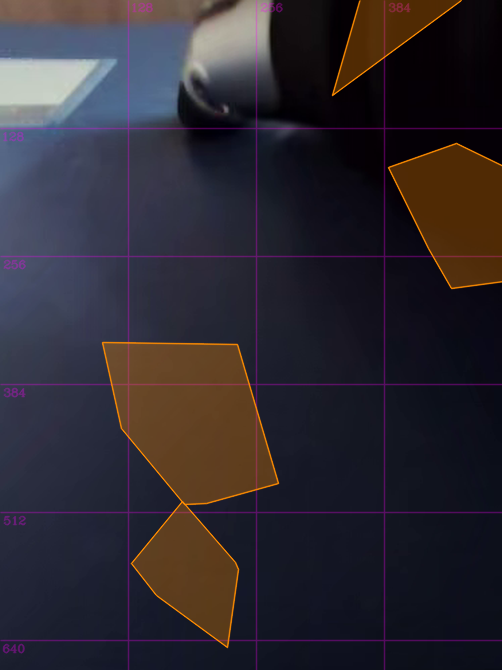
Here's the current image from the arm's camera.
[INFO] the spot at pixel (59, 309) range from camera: 6.4 centimetres
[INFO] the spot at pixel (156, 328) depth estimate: 6.2 centimetres
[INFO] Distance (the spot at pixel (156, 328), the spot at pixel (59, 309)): 1.6 centimetres
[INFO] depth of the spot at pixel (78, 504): 4.7 centimetres
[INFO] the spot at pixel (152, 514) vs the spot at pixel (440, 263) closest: the spot at pixel (152, 514)
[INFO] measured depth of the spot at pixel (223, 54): 8.1 centimetres
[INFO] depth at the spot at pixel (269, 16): 7.1 centimetres
